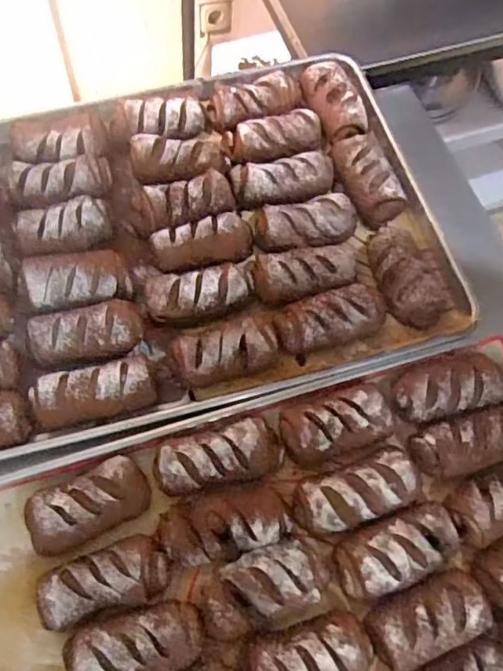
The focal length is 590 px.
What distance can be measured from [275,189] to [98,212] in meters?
0.196

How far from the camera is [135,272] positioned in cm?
62.5

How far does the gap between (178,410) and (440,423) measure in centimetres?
25.1

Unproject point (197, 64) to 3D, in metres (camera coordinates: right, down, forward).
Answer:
(-0.135, -0.663, 1.453)

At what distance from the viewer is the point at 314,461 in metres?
0.569

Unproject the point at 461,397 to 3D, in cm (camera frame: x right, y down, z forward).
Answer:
(20.1, 6.0, 57.8)

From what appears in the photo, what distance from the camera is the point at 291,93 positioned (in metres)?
0.701

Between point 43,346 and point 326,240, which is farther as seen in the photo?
point 326,240

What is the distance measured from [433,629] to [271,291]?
33.8 centimetres

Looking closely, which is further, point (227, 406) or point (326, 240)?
point (326, 240)

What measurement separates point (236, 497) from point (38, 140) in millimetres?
445

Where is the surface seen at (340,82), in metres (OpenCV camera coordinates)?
(0.102, -0.292, 0.698)

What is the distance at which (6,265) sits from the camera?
1.956 feet

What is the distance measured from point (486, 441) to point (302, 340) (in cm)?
19.7

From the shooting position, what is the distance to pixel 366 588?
0.501m

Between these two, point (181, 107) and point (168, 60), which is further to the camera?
point (168, 60)

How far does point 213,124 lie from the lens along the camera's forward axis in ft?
2.320

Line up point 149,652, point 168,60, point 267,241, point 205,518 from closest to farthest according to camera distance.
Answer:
point 149,652 → point 205,518 → point 267,241 → point 168,60

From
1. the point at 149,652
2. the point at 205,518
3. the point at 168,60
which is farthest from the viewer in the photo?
the point at 168,60

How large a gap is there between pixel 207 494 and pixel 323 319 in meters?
0.206

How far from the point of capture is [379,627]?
1.609 feet

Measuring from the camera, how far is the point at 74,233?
61.2cm

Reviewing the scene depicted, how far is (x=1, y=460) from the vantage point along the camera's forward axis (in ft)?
1.712
